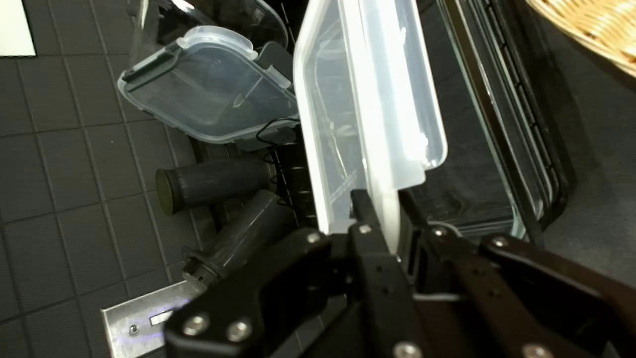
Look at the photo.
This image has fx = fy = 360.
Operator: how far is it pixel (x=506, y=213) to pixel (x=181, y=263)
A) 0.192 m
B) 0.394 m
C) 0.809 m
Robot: B
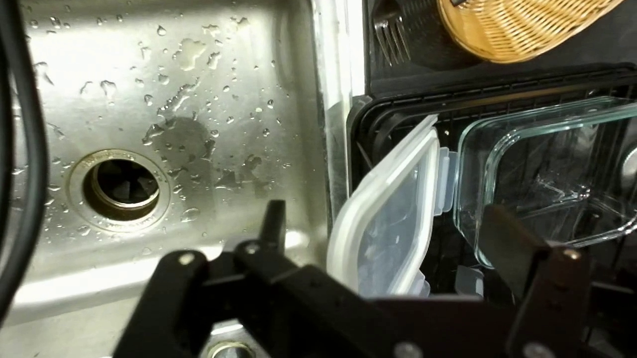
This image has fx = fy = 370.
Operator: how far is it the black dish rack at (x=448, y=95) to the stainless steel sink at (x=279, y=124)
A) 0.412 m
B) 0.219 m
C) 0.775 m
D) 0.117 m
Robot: B
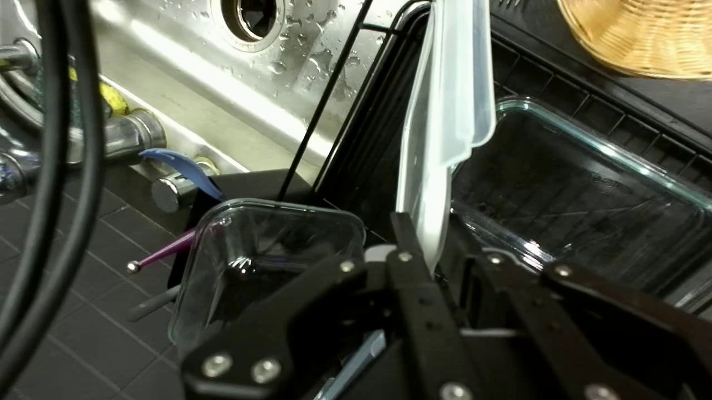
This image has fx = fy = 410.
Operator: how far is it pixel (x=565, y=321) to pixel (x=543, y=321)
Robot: 0.005 m.
